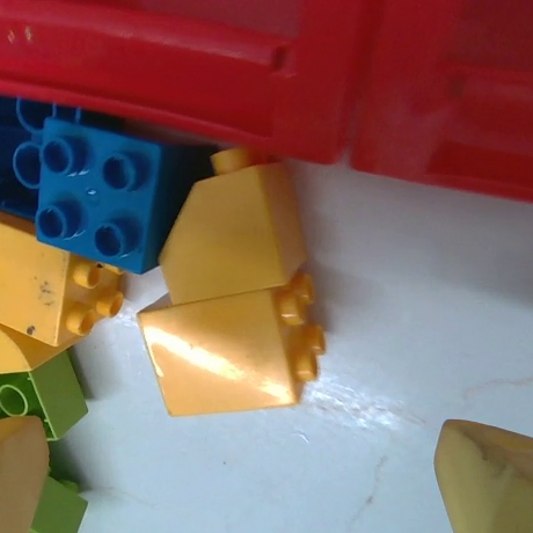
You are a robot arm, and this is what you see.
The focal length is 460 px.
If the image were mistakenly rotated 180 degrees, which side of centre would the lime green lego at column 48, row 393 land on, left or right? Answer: Right
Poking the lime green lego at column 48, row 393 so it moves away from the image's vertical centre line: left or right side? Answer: Right
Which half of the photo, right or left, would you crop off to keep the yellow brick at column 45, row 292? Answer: Right
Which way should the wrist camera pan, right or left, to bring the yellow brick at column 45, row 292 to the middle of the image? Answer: Left
